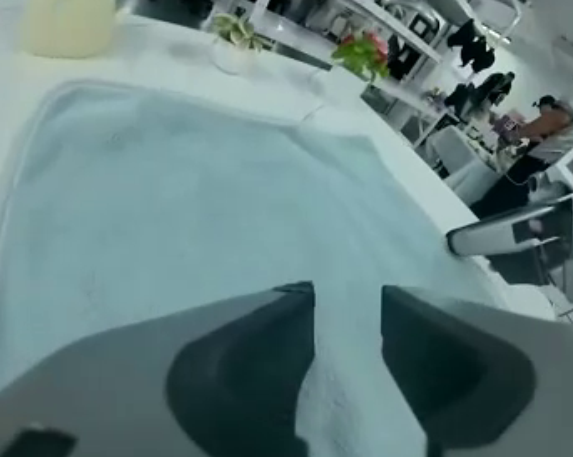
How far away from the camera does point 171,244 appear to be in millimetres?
149

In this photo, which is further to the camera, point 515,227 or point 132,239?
point 515,227

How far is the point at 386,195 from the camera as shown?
0.282m

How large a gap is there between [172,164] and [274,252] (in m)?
0.099

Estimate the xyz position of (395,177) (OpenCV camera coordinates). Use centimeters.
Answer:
(15.1, -6.8, 32.5)

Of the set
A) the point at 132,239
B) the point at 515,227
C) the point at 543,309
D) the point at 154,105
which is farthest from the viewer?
the point at 543,309

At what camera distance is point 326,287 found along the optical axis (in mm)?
173

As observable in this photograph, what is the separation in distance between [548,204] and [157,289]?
0.299 m

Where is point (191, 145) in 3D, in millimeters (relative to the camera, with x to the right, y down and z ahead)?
(-81, -65, 201)

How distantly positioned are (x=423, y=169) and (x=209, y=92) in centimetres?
36.3

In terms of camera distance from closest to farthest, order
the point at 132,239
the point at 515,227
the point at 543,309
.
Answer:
the point at 132,239
the point at 515,227
the point at 543,309

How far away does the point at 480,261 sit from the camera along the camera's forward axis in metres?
0.278

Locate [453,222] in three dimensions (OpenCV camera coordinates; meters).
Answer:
(0.237, 0.001, 0.314)

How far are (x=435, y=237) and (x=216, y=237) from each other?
9.49 inches

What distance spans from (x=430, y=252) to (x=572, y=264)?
144 mm

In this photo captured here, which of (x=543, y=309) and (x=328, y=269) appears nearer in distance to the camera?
(x=328, y=269)

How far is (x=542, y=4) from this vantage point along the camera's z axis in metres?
1.332

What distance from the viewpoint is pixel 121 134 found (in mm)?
175

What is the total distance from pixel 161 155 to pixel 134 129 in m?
0.036

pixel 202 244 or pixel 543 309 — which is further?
pixel 543 309

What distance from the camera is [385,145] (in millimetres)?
386

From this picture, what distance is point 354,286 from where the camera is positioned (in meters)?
0.183

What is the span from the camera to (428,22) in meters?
1.222
